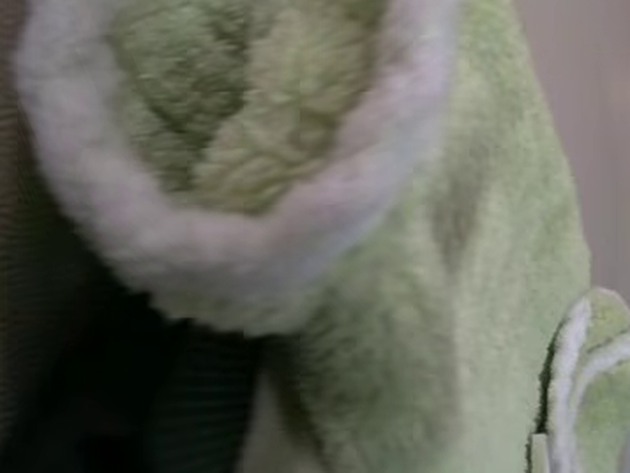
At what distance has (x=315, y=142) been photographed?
6.0 cm

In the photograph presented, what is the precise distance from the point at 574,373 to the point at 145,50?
0.15 metres

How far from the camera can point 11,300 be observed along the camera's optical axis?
0.08 meters

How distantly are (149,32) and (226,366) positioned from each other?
0.03 metres

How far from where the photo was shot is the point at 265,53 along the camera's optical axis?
65 millimetres

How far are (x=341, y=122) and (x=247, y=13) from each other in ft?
0.06

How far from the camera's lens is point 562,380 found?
17.1 cm

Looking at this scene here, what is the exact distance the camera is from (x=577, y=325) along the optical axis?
0.18 metres

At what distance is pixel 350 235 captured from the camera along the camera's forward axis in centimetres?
5.7

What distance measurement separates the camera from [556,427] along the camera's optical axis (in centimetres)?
16.9

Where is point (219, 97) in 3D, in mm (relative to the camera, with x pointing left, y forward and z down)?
(9, 68, -13)

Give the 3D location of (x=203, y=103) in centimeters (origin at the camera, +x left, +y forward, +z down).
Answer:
(1.0, 6.8, -1.3)

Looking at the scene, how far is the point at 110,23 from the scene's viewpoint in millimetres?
66

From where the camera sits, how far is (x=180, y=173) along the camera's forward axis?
0.214 feet

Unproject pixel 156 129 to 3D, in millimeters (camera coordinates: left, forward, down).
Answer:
(15, 67, -10)
